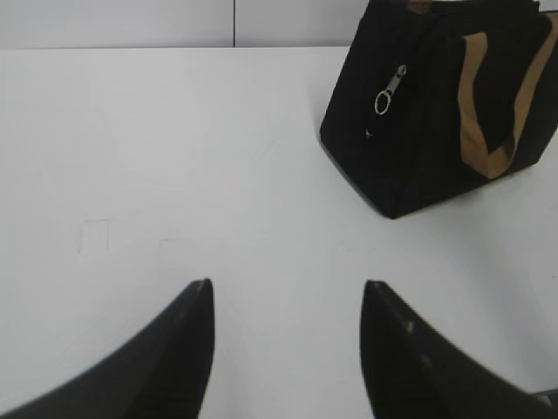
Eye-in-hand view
Which of the two, the point at x=467, y=387 or the bag at x=436, y=113, is further from the camera? bag at x=436, y=113
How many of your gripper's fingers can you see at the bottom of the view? Two gripper fingers are visible.
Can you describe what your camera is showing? Two dark gripper fingers reach over a white tabletop, with a black fabric bag with brown straps and a metal ring pull standing near the top right.
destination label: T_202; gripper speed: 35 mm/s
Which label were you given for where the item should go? T_202
Report the point-to-point distance between the bag at x=436, y=113 and the point at x=355, y=355. Measure in m. Leave out the unit. 0.212
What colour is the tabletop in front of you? The tabletop is white.
How far into the scene is the spot at x=390, y=90, counting from the camera (m)? Leave out the unit. 0.377
Does the point at x=434, y=72 or the point at x=306, y=268 sit farther from the camera? point at x=306, y=268
